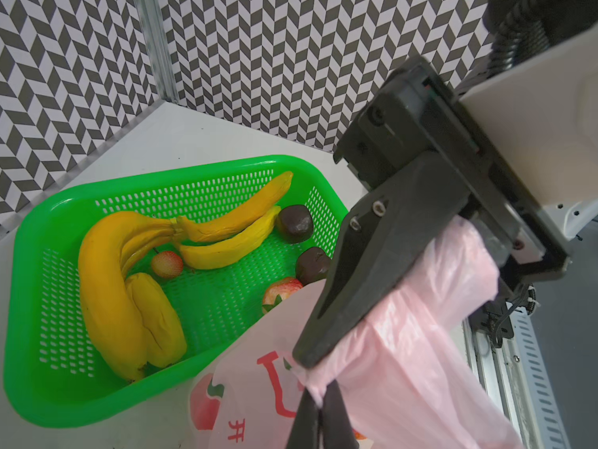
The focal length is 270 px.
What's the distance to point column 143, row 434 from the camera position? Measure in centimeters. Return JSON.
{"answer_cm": 28.0}

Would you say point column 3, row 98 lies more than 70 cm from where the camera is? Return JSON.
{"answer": false}

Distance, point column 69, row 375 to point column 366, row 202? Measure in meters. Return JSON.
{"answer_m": 0.320}

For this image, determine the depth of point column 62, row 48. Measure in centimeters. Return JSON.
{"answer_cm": 45.2}

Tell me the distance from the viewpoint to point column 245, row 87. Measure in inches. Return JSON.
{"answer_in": 25.4}

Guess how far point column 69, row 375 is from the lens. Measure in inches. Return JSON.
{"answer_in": 10.2}

